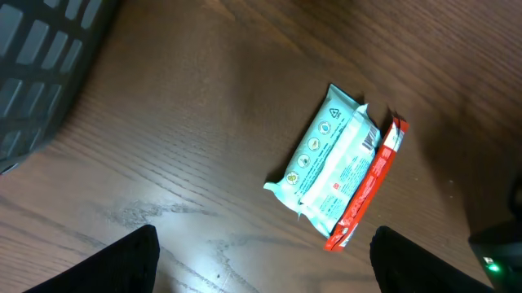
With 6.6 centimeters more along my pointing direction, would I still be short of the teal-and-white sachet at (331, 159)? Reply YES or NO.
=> YES
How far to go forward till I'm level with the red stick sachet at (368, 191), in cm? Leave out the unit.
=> 14.7
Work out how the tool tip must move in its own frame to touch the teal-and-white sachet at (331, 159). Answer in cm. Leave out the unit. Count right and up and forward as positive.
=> [+6.6, -5.0, +15.2]
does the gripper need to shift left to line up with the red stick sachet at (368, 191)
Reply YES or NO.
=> NO
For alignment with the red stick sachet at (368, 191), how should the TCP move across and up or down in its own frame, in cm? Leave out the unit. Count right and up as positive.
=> [+10.6, -8.4]
